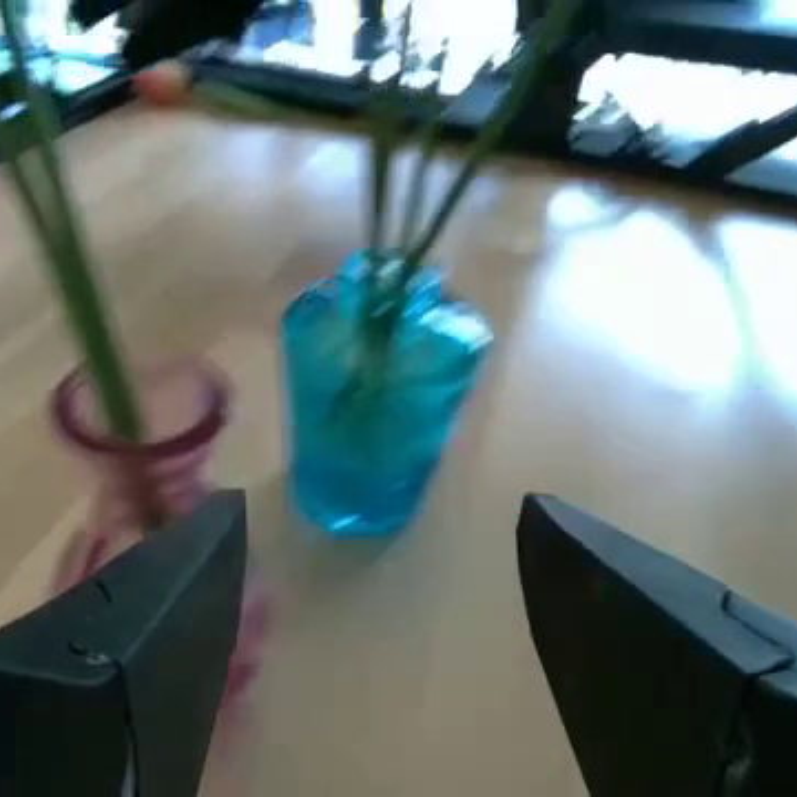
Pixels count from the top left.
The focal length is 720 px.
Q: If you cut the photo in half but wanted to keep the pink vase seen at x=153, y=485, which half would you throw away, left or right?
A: Right.
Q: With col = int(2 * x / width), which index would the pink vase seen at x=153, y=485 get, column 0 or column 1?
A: Column 0.
